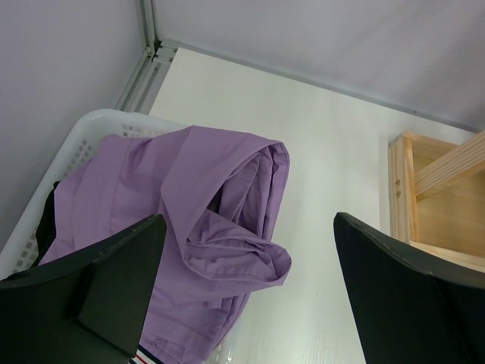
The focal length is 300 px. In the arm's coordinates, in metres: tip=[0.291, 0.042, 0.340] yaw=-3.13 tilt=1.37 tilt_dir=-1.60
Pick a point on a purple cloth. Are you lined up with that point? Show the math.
Purple cloth: at (220, 258)
Going straight down, the gripper lands at: (222, 274)
Offset right in the image ≈ -0.003 m
Offset up in the image ≈ 0.016 m
Image right, in the arm's axes = (cos(yaw), sin(yaw)) = (cos(-3.13), sin(-3.13)) = (-1.000, -0.012)
Image up, in the arm's axes = (-sin(yaw), cos(yaw)) = (0.012, -1.000)
Move = offset right × image right + offset up × image up = -0.003 × (-1.000, -0.012) + 0.016 × (0.012, -1.000) = (0.003, -0.016) m
Target = tip + move = (0.291, 0.042) + (0.003, -0.016) = (0.294, 0.026) m
Length of the move = √(0.003² + (-0.016)²) = 0.016 m
Lined up (within 0.02 m)? 0.016 < 0.02, so yes
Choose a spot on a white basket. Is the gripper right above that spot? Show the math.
White basket: at (98, 124)
Going straight down, the gripper lands at: (222, 274)
Offset right in the image ≈ -0.177 m
Offset up in the image ≈ 0.214 m
Image right, in the arm's axes = (cos(yaw), sin(yaw)) = (cos(-3.13), sin(-3.13)) = (-1.000, -0.012)
Image up, in the arm's axes = (-sin(yaw), cos(yaw)) = (0.012, -1.000)
Move = offset right × image right + offset up × image up = -0.177 × (-1.000, -0.012) + 0.214 × (0.012, -1.000) = (0.180, -0.212) m
Target = tip + move = (0.291, 0.042) + (0.180, -0.212) = (0.471, -0.170) m
Length of the move = √(0.180² + (-0.212)²) = 0.278 m
Lined up (within 0.02 m)? 0.278 ≥ 0.02, so no
